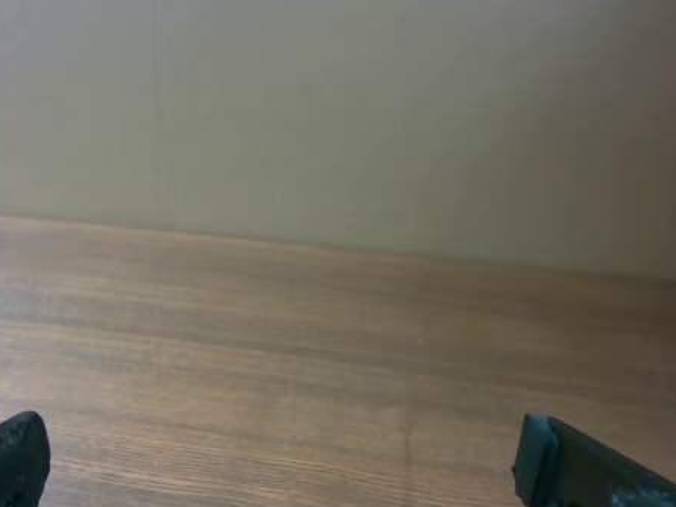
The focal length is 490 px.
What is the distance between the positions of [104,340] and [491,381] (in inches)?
13.08

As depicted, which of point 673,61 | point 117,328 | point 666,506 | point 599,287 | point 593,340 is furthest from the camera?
point 599,287

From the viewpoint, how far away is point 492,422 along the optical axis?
0.379 metres

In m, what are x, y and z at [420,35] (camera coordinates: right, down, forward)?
(0.087, -0.234, 0.541)

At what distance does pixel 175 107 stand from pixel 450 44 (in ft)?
1.044

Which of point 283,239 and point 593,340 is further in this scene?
point 283,239

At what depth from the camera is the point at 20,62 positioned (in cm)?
54.7

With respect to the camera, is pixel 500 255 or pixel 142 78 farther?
pixel 500 255

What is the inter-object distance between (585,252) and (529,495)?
615 mm

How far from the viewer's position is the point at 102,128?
580 mm

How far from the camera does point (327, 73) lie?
21.91 inches

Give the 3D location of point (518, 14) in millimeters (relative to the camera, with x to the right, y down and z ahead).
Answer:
(187, -250, 534)

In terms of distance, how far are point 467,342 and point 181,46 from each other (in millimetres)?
440

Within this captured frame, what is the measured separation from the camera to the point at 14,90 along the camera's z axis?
1.839 feet

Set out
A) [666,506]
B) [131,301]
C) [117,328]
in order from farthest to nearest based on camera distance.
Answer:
[131,301]
[117,328]
[666,506]

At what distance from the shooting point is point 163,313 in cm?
45.7

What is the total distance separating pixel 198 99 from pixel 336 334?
0.323m

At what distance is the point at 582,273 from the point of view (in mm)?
646

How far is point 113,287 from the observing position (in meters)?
0.489

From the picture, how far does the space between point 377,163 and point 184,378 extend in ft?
1.136

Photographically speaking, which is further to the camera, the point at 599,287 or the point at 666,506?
the point at 599,287

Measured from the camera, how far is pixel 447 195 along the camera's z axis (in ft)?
2.021

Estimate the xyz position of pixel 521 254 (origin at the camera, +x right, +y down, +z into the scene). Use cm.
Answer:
(23.1, 0.1, 64.8)
